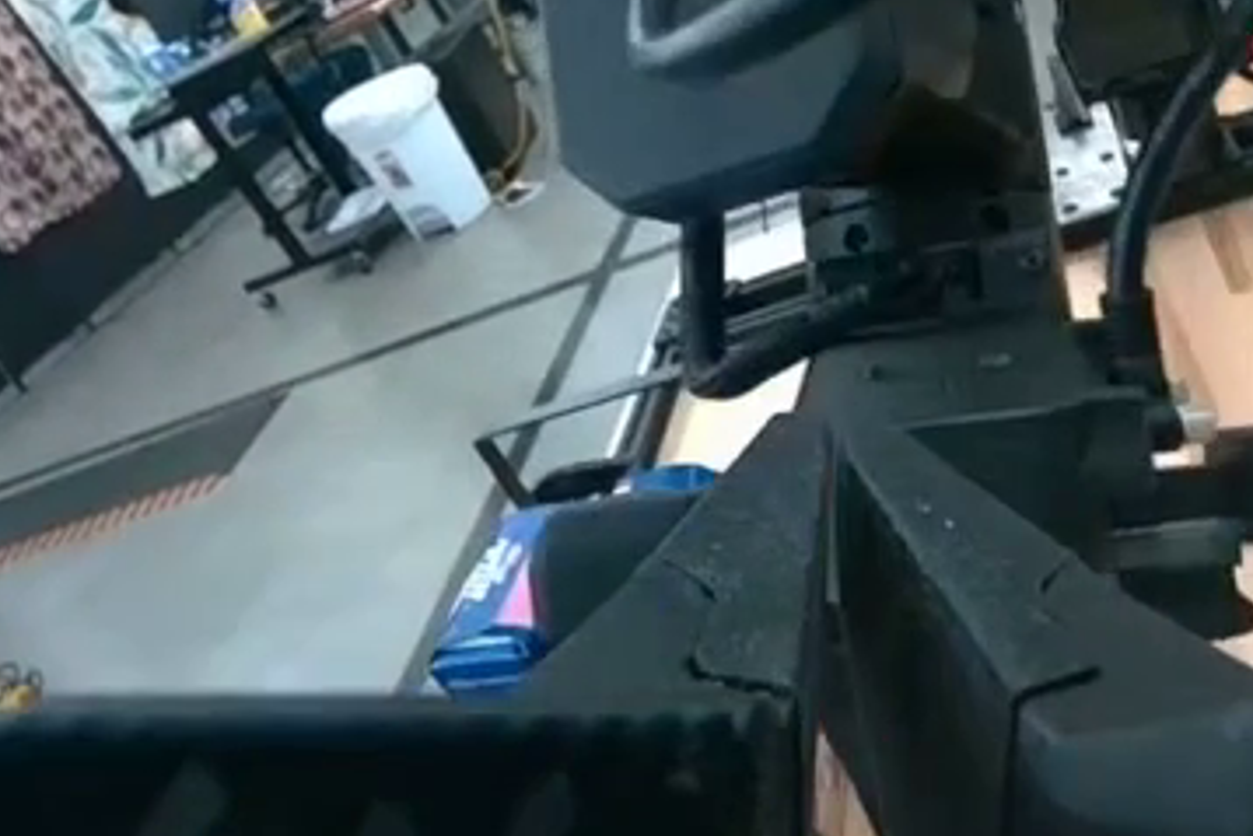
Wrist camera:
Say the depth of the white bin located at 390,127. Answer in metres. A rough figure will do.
4.28

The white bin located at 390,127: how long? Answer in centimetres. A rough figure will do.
63

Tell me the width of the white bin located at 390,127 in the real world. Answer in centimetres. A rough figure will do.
37

